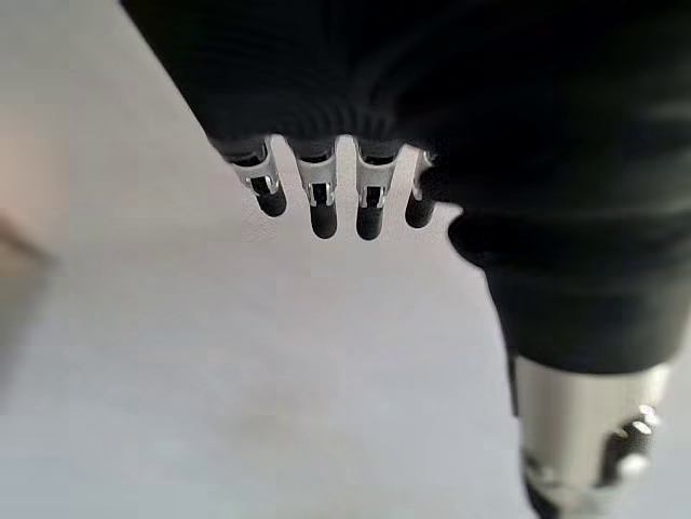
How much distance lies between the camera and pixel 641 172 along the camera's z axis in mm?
75

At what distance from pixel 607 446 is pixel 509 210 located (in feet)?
0.33

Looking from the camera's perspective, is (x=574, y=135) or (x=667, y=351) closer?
(x=574, y=135)

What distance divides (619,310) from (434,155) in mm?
73

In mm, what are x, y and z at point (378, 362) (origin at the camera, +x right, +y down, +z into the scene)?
(52, 172, 693)

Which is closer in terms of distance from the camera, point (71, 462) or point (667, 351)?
point (667, 351)

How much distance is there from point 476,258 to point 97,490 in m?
0.71

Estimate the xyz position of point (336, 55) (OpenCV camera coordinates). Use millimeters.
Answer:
(-3, -42, 64)

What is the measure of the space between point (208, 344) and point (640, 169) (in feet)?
2.43

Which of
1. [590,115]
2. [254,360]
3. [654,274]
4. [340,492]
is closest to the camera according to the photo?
[590,115]

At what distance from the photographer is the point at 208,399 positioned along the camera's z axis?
0.64 metres

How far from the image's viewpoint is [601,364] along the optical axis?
4.44 inches

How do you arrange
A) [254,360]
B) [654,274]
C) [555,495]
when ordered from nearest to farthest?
1. [654,274]
2. [555,495]
3. [254,360]

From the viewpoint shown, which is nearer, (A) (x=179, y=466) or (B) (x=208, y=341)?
(A) (x=179, y=466)

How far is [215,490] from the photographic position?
547 mm

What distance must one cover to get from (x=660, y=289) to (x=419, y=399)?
0.61m

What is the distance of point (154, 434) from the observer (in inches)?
23.45

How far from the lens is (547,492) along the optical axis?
0.465 ft

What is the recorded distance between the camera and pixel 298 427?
610 millimetres

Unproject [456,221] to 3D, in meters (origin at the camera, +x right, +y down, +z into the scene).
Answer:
(0.035, -0.020, 0.114)

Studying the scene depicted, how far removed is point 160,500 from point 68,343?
1.263 feet

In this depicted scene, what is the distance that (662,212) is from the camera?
80mm

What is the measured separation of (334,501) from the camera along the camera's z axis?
0.55 metres
